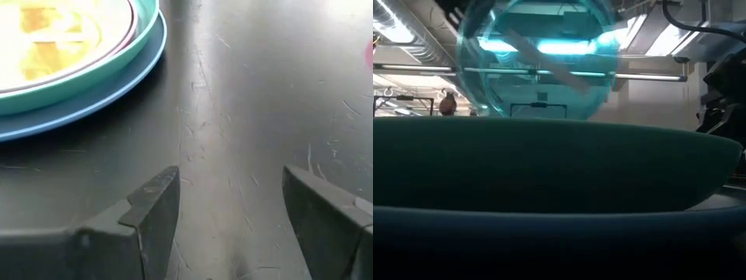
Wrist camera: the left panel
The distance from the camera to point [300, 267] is 13.9 cm.
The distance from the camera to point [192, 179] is 17.4 cm.
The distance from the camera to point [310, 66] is 26.4 cm.
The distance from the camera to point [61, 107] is 17.9 cm.
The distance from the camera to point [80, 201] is 16.2 cm.
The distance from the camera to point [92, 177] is 17.4 cm.
